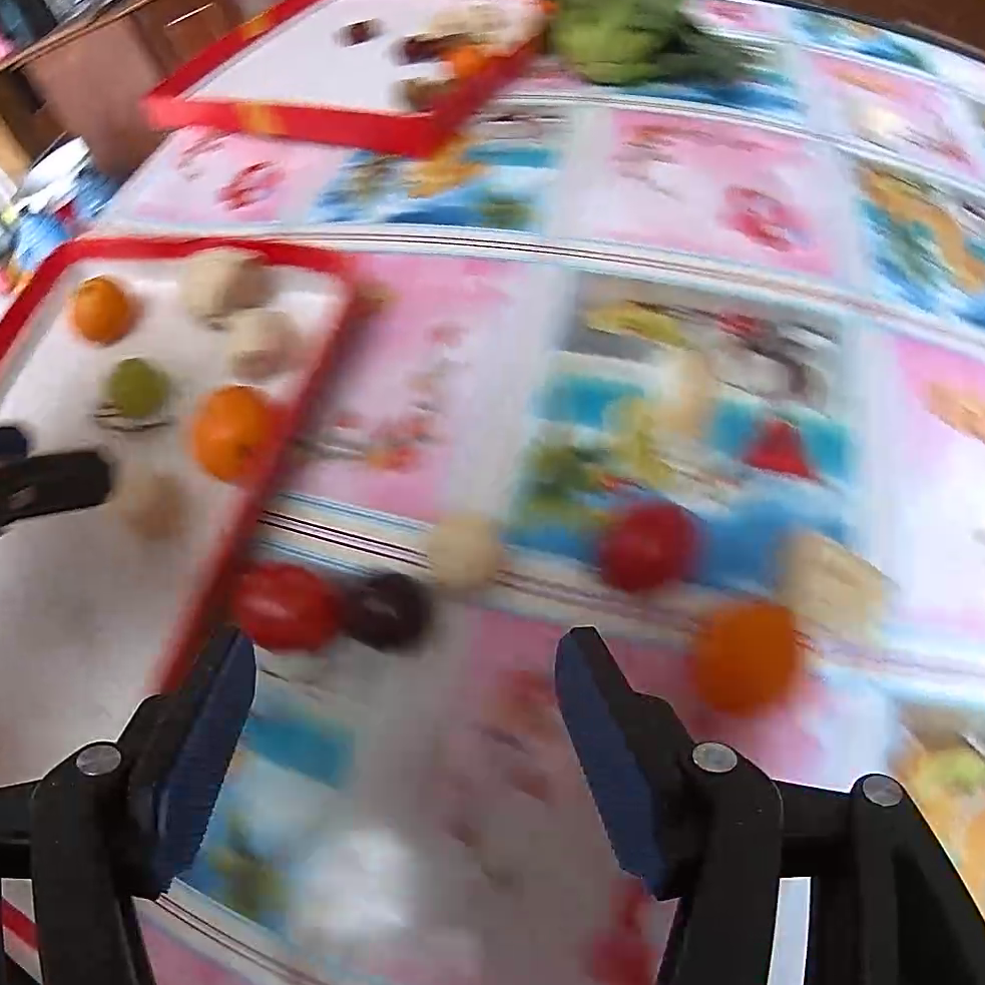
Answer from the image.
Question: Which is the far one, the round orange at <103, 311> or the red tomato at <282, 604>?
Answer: It's the round orange.

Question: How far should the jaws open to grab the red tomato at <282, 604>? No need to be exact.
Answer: Roughly 35 millimeters.

